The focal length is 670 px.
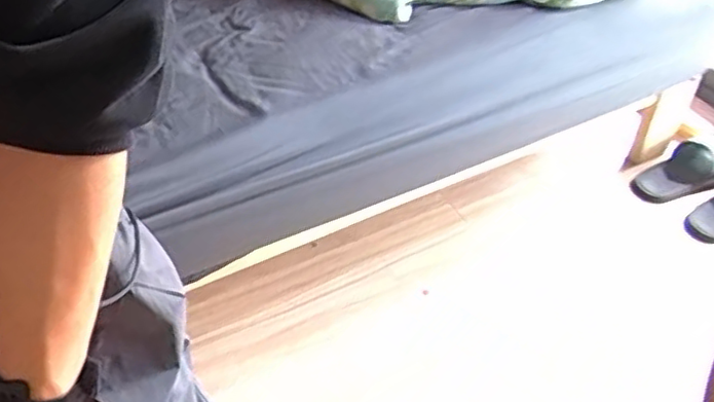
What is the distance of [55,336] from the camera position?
0.369 meters

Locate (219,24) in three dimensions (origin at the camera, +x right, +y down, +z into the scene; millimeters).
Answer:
(-253, -324, 1198)

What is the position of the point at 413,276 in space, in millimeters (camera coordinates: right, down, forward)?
(110, 148, 1362)

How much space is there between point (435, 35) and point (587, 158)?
547mm

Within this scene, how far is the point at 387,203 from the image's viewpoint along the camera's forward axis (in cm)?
114.1

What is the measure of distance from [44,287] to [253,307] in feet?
3.233

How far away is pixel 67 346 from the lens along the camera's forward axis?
1.237 ft

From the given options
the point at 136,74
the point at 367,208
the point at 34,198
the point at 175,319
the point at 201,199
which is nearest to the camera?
the point at 136,74

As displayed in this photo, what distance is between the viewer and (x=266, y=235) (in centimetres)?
101.9

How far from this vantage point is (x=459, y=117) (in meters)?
1.088

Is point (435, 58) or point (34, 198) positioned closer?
point (34, 198)

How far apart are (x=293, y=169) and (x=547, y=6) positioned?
21.66 inches

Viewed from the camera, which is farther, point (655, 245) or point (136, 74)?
point (655, 245)

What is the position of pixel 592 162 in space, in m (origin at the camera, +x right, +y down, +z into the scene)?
(0.513, -0.085, 1.517)

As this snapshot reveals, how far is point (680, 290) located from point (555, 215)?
0.277 m

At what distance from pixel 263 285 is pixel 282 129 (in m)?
0.459

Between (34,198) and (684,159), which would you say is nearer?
(34,198)

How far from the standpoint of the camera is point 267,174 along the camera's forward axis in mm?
987

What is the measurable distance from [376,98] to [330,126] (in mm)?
97

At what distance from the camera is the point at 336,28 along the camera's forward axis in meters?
1.180

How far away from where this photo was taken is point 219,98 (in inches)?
40.83

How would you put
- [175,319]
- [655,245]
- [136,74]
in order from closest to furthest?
[136,74]
[175,319]
[655,245]

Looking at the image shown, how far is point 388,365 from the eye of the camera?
1.278 meters
